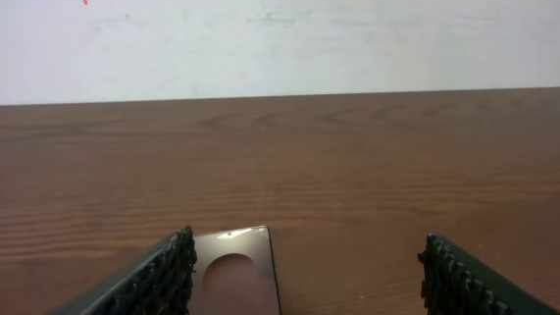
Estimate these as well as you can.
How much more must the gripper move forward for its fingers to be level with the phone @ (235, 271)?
131 millimeters
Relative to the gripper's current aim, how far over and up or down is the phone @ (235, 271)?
left: 71 millimeters, then down: 159 millimeters
